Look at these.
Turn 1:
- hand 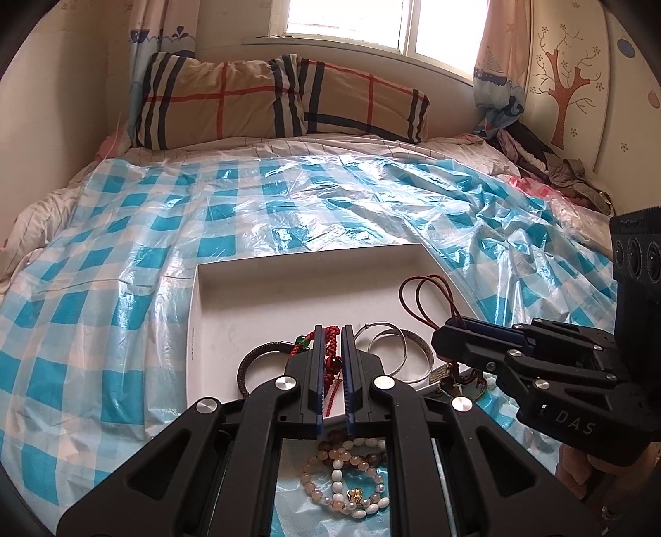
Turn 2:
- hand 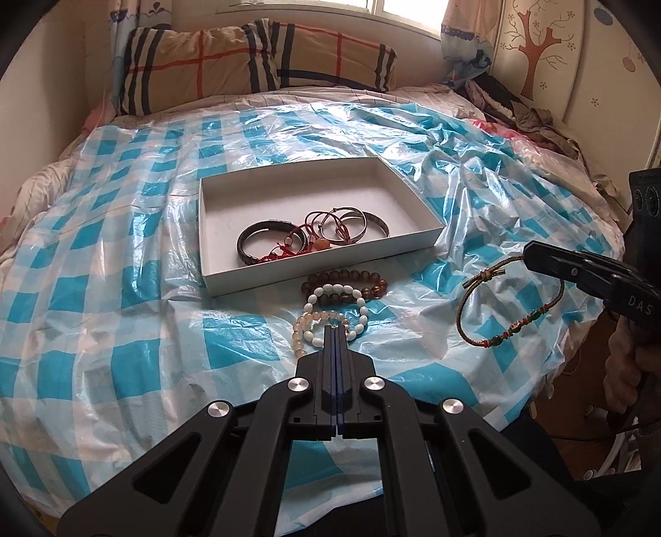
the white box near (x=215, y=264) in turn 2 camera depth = 265mm
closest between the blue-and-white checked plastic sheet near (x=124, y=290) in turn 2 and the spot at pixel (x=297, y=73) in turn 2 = the blue-and-white checked plastic sheet near (x=124, y=290) in turn 2
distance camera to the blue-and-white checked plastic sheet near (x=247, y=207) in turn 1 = 446mm
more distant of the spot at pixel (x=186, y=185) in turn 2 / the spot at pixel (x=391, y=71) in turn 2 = the spot at pixel (x=391, y=71) in turn 2
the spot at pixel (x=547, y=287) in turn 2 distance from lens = 260mm
